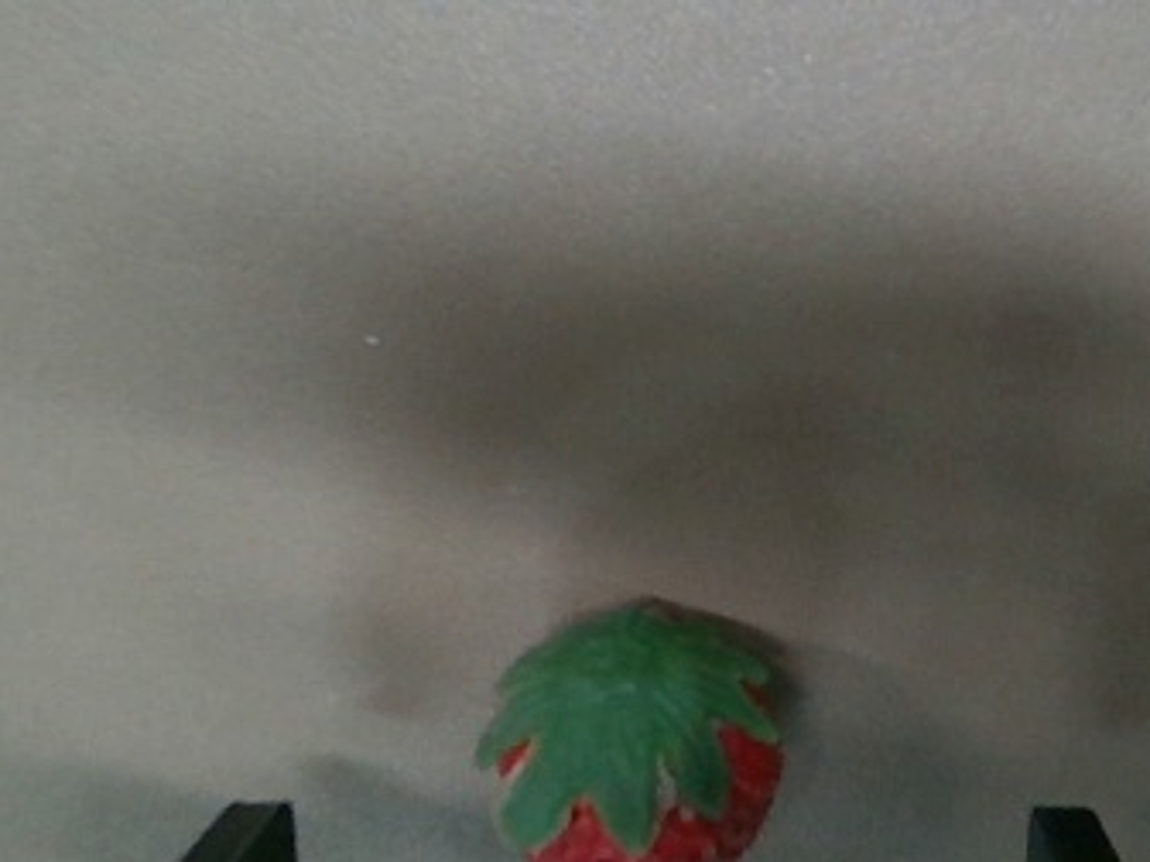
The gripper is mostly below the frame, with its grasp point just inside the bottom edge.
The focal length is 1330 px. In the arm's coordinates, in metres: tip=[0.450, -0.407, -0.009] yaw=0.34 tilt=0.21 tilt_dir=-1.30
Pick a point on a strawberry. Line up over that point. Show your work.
Strawberry: at (634, 740)
Going straight down, the gripper lands at: (663, 844)
Error right in the image ≈ 0.001 m
Error up in the image ≈ 0.028 m
Image right, in the arm's axes = (cos(yaw), sin(yaw)) = (cos(0.34), sin(0.34)) = (0.943, 0.333)
Image up, in the arm's axes = (-sin(yaw), cos(yaw)) = (-0.333, 0.943)
Move = error right × image right + error up × image up = 0.001 × (0.943, 0.333) + 0.028 × (-0.333, 0.943) = (-0.008, 0.027) m
Target = tip + move = (0.450, -0.407) + (-0.008, 0.027) = (0.442, -0.380) m
Length of the move = √((-0.008)² + 0.027²) = 0.028 m
Lined up already (within 0.02 m)? 0.028 ≥ 0.02, so no
